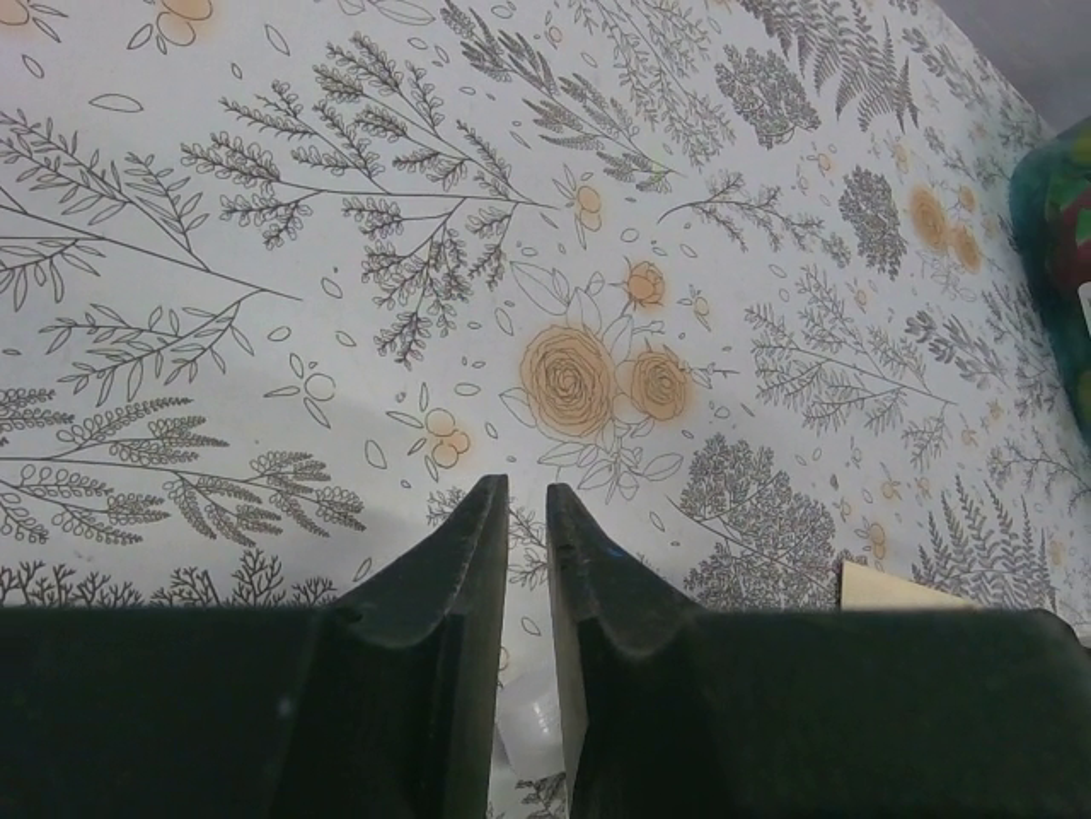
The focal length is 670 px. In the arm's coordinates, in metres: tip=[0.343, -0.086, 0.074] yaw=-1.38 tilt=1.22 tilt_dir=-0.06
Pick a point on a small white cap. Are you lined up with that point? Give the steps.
Small white cap: pixel (529, 707)
Where the gripper would land, going straight down: (423, 519)
Gap right in the picture ≈ 0.038 m
Gap up in the picture ≈ -0.053 m
Picture right, in the arm's axes = (cos(yaw), sin(yaw)) = (cos(-1.38), sin(-1.38)) = (0.190, -0.982)
Picture up, in the arm's axes = (-sin(yaw), cos(yaw)) = (0.982, 0.190)
Move = gap right * picture right + gap up * picture up = 0.038 * (0.190, -0.982) + (-0.053) * (0.982, 0.190) = (-0.045, -0.047) m
New position = tip + move = (0.343, -0.086) + (-0.045, -0.047) = (0.298, -0.133) m
Distance to move = sqrt((-0.045)^2 + (-0.047)^2) = 0.065 m
Lined up (within 0.02 m)? 0.065 >= 0.02, so no
